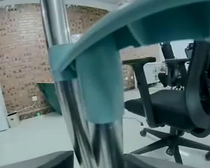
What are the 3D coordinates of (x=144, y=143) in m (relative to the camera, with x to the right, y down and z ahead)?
(0.376, 0.539, 0.935)

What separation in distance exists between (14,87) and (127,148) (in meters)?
2.24

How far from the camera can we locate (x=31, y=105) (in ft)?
6.67

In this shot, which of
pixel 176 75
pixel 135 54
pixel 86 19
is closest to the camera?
pixel 176 75

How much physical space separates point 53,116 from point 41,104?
433 mm

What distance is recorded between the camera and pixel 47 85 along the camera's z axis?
68.05 inches

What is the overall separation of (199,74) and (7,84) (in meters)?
2.62

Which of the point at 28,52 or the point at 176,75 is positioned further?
the point at 28,52

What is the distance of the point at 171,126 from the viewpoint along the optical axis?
20.08 inches

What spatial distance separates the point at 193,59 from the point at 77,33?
2.62 metres

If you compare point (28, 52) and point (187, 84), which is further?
point (28, 52)

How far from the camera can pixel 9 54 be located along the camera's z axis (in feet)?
5.83

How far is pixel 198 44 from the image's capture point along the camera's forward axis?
372mm

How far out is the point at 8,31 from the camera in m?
1.74

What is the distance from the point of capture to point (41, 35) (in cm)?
212.4

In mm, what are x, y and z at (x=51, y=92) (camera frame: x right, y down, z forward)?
(-892, 138, 1783)

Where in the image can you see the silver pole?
(59, 34)

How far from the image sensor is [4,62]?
5.658 ft
